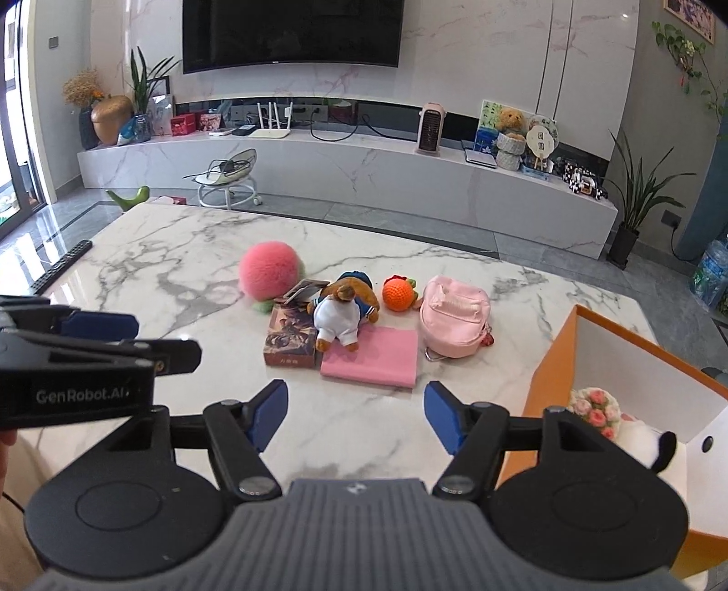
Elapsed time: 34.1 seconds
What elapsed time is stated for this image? 34.1 seconds
From where the camera sits, does the white marble counter at [182, 273] lie nearer than the orange cardboard box at [553, 364]? no
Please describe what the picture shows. The picture shows a black gripper in front of a marble-patterned table holding plush toys, a small pink bag and an open box, with a television and a long ledge in the background.
What's the camera depth reading for the flat pink book at [371, 358]? (in millimeters) Reply in plain English. I'd estimate 384 millimetres.
How far is the orange cardboard box at [553, 364] to the flat pink book at [371, 358]? (in millimeters) Reply in plain English. Looks like 201 millimetres.
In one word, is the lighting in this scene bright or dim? Bright
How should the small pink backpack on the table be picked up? It should be grasped gently by its soft fabric and lifted straight up.
